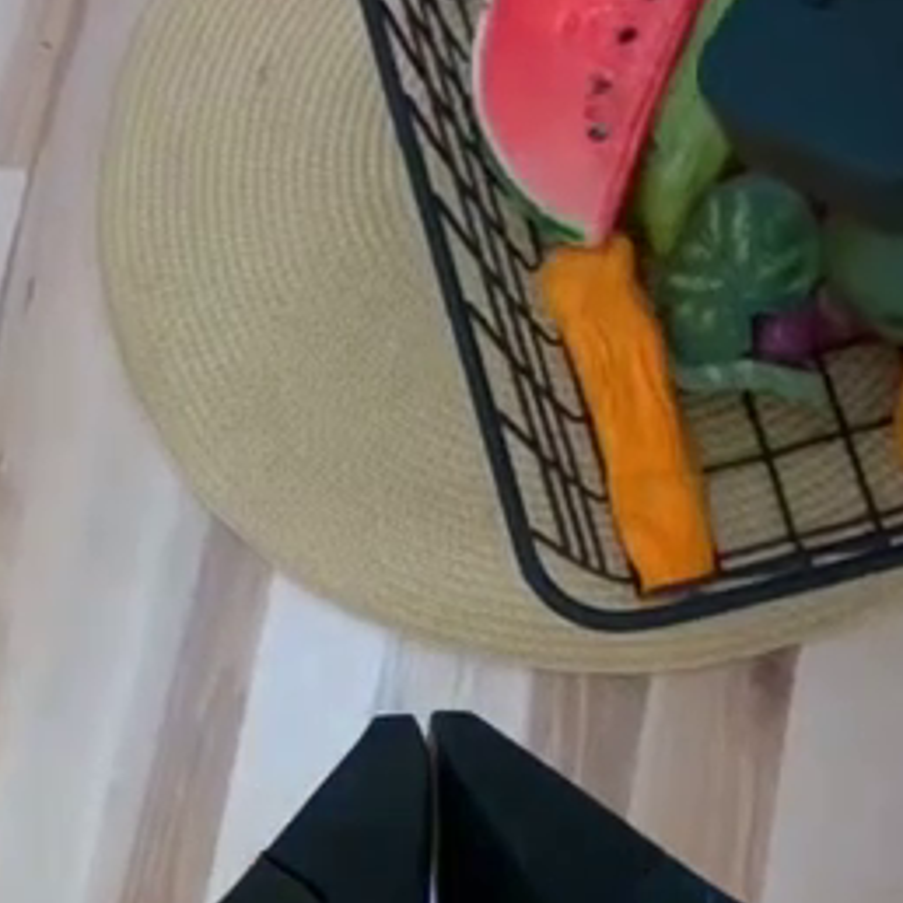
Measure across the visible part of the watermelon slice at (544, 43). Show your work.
Physical span ~ 6.3 cm
Edges: (481, 18), (659, 90)
Apparent span = sqrt((659 - 481)**2 + (90 - 18)**2) = 192 px
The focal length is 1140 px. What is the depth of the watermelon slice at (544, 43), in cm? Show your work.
Distance = focal length * physical span / apparent span = 1140 * 6.3 / 192 = 37.4 cm
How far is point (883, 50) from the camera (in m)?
0.19
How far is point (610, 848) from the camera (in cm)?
7.5
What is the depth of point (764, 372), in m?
0.35
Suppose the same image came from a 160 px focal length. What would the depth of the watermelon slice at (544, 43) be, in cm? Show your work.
Distance = focal length * physical span / apparent span = 160 * 6.3 / 192 = 5.2 cm
